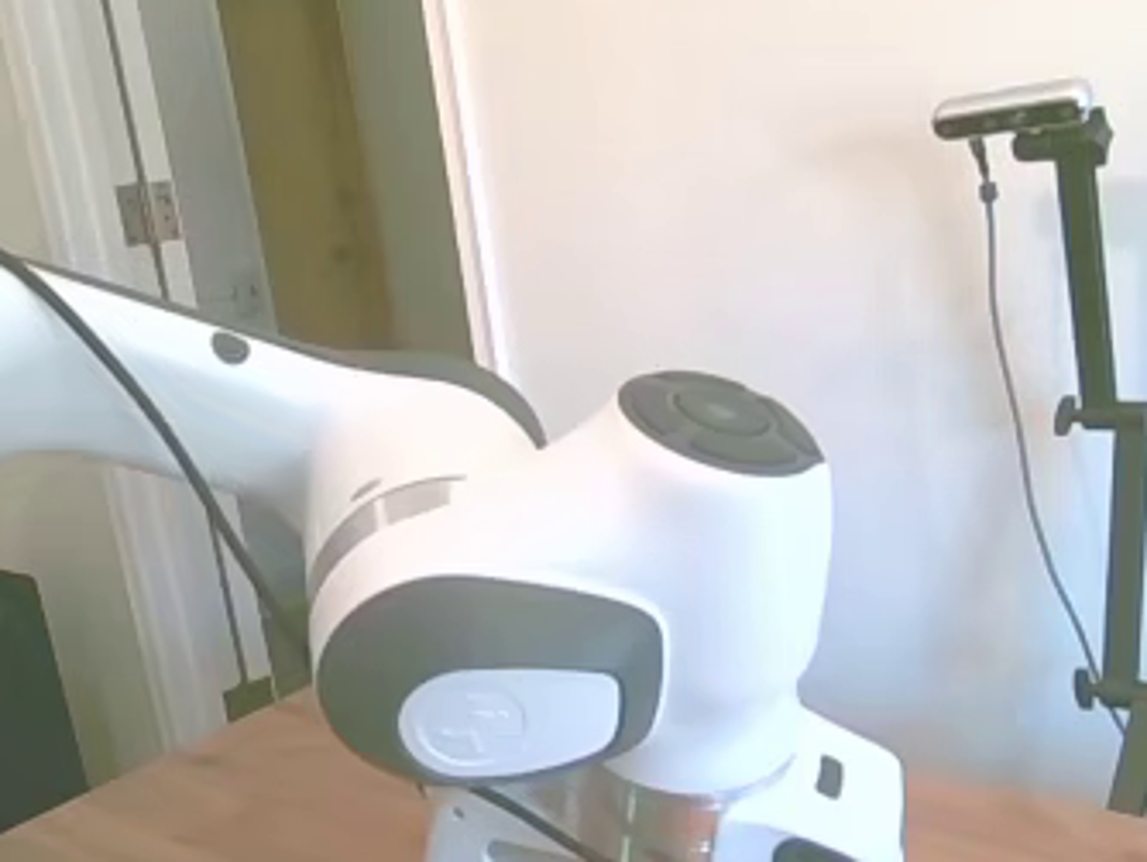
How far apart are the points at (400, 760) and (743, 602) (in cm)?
11.9
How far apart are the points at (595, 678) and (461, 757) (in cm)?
5.0
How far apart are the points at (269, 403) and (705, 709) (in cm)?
19.0
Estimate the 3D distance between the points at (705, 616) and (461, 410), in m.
0.126
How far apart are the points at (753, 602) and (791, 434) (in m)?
0.056
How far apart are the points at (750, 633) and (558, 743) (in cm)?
7.1
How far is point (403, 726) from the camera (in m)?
0.418
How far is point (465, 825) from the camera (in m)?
0.543
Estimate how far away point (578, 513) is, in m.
0.418
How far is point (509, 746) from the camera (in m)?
0.426
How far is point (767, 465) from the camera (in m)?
0.417
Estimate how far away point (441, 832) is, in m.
0.549
